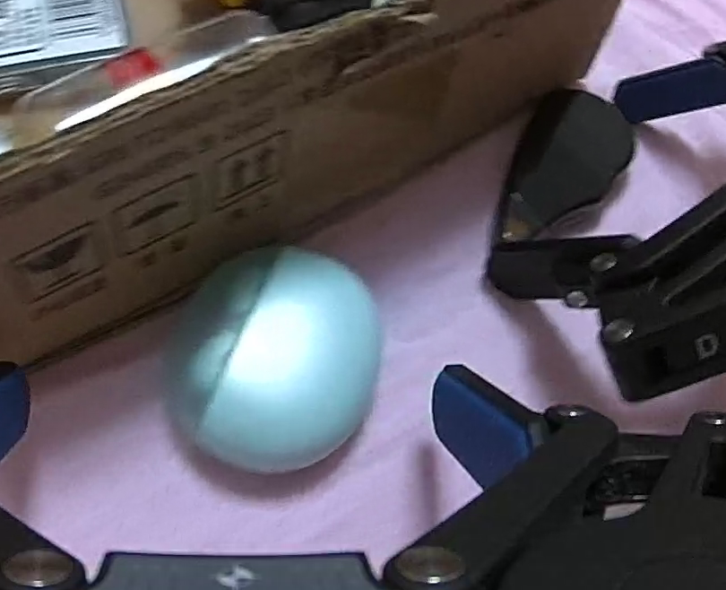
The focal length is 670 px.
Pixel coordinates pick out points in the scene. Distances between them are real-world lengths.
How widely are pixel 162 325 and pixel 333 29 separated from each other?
9.2cm

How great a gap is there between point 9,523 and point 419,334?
137mm

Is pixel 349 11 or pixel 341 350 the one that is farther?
pixel 349 11

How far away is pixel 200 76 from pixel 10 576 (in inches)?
3.72

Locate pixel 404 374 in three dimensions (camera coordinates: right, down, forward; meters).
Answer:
(0.012, 0.022, 0.183)

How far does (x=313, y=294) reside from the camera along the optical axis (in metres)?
0.166

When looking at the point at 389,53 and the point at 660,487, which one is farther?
the point at 389,53

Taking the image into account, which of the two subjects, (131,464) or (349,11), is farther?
(349,11)

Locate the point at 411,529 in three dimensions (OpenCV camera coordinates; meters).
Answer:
(0.014, 0.060, 0.163)

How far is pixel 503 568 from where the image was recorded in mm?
69

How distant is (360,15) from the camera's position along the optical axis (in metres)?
0.134

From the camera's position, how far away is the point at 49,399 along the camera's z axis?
15.9cm

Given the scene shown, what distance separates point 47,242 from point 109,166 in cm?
2.2

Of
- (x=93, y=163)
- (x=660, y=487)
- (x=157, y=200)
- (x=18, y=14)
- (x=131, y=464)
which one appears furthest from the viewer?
(x=18, y=14)

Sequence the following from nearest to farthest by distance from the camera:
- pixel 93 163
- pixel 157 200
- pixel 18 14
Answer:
pixel 93 163, pixel 157 200, pixel 18 14

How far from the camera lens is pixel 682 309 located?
128mm

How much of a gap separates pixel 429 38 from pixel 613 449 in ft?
0.347

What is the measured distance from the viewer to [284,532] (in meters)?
0.157

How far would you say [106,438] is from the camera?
158 mm

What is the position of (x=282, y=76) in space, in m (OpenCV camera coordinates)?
(-0.016, -0.044, 0.130)

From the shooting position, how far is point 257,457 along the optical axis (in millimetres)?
149

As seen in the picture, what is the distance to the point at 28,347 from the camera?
0.488 feet

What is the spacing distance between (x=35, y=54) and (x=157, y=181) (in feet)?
0.297
